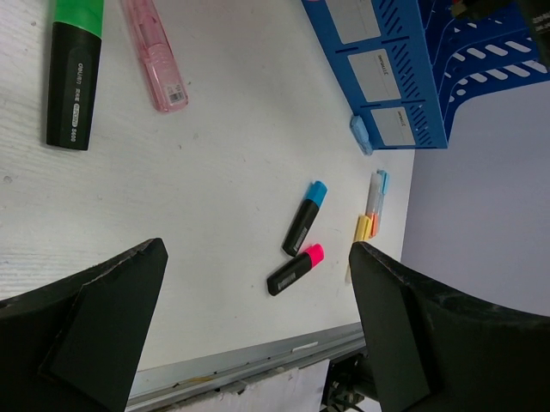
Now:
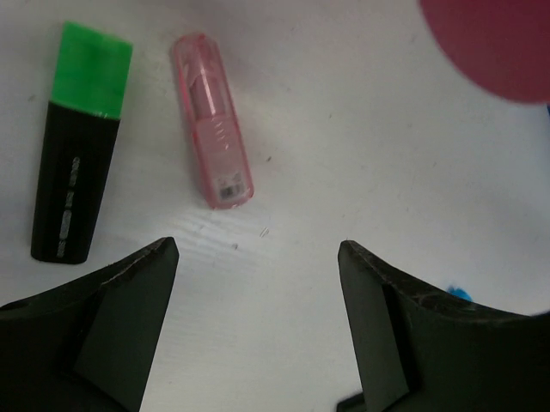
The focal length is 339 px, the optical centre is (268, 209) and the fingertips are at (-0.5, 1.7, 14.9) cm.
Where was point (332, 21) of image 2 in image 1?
out of view
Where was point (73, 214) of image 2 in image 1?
[80, 107]
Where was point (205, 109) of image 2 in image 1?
[152, 39]
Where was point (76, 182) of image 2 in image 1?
[81, 81]
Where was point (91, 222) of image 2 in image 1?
[90, 116]
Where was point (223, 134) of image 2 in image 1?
[165, 57]
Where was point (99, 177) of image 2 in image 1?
[93, 79]
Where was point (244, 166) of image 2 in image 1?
[180, 81]
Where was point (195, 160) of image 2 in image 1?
[147, 78]
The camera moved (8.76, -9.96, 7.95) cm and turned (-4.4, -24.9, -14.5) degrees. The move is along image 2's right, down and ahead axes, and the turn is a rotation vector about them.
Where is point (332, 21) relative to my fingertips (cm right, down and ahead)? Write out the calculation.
Match in image 1: out of view, so can't triangulate
Depth: about 18.3 cm
Right of the camera: about 3.5 cm
Down from the camera: about -10.3 cm
From the fingertips = (right, down, depth) - fingertips = (3.5, -10.3, 18.3) - (-0.5, 1.7, 14.9) = (4.0, -12.0, 3.4) cm
Between the fingers? no
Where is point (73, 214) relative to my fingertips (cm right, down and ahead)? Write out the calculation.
Match in image 1: (80, 107)
Lens distortion: small
Without the rotation = (80, 107) rotated by (4.4, 24.9, 14.5) degrees = (270, 68)
Parallax in x = 270 - 73 = 197 px
Pixels from centre = 270 - 268 = 2 px
Depth = (focal length * move right - pixels from centre * move ahead) / parallax = (339 * 8.76 - 2 * 7.95) / 197 = (2969.64 - 15.9) / 197 = 2953.74 / 197 = 15.0 cm
Right of the camera = (x - centre x) * depth / focal length = (73 - 268) * 15.0 / 339 = -8.6 cm
Down from the camera = (y - centre y) * depth / focal length = (214 - 209) * 15.0 / 339 = 0.2 cm
From the fingertips = (right, down, depth) - fingertips = (-8.6, 0.2, 15.0) - (-0.5, 1.7, 14.9) = (-8.1, -1.5, 0.1) cm
Between the fingers? no
